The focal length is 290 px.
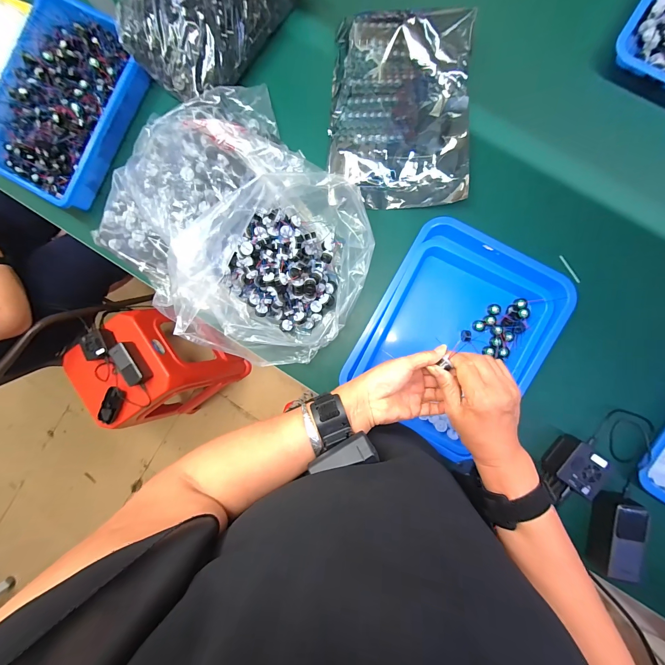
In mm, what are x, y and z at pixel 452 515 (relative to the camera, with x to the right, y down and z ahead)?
(101, 153, 241)

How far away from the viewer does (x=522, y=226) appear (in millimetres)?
552

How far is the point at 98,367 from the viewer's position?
2.997ft

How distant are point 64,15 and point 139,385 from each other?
0.860 m

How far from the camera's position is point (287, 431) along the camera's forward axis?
30.6cm

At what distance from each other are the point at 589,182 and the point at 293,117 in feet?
2.213

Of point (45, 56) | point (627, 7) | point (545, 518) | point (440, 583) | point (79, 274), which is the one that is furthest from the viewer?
point (79, 274)

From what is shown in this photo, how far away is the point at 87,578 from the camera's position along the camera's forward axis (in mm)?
161

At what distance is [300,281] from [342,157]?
0.250 metres

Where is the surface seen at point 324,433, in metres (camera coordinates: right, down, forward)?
(-0.009, 0.109, 0.311)

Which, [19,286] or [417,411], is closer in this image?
[417,411]

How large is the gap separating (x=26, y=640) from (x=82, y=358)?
40.33 inches

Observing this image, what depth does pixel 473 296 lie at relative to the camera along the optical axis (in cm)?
54.2

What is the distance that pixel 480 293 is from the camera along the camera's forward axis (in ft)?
1.769

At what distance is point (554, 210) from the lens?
524mm

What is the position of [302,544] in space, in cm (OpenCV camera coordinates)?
(-1.9, 13.5, 18.3)

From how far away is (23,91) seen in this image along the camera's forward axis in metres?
0.583

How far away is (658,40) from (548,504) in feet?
2.563

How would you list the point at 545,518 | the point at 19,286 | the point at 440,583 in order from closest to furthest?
the point at 440,583, the point at 545,518, the point at 19,286

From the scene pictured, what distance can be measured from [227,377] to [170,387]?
360 mm

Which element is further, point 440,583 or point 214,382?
point 214,382

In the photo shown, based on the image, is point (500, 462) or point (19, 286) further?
point (19, 286)

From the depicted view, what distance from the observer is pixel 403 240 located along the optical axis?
60.7 centimetres
